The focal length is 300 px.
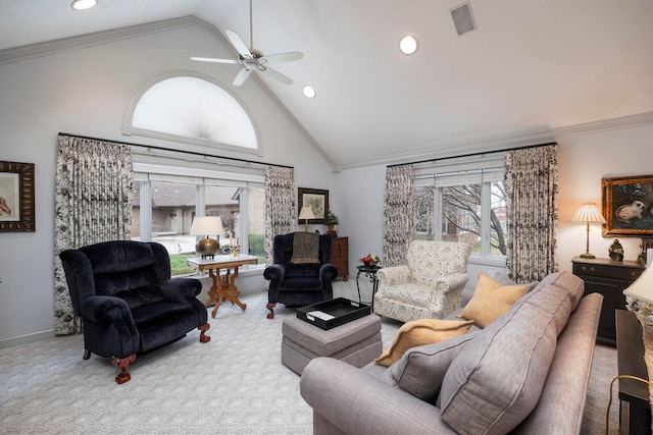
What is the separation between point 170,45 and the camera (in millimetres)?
4152

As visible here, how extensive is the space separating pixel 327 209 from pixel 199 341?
12.1 feet

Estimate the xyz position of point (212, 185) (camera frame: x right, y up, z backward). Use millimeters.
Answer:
(-1836, 510, -4789)

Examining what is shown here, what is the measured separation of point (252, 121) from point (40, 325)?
3847 mm

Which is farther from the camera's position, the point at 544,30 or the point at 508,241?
the point at 508,241

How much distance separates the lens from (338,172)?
6.49 metres

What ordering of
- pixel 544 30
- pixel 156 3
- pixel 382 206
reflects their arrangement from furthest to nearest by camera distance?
pixel 382 206 → pixel 156 3 → pixel 544 30

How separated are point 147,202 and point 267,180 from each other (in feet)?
6.12

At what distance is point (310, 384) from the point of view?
131 centimetres

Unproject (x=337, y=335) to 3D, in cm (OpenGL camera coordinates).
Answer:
(8, -92, -230)

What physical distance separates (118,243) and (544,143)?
5.31 m

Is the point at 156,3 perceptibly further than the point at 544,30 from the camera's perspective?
Yes

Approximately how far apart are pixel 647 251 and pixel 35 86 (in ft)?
21.6

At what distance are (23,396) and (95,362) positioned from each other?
21.3 inches

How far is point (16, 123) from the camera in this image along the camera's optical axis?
3.11 metres

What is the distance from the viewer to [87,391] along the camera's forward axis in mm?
2311

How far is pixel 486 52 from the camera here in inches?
128

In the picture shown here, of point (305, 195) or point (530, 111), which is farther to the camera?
point (305, 195)

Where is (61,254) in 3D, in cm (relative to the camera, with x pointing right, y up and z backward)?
(-239, -33, -268)

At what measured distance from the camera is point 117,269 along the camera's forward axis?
9.95 ft

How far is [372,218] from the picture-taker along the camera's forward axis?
19.5ft

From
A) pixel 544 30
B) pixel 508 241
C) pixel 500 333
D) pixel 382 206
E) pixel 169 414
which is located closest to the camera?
pixel 500 333

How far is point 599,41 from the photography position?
2826mm
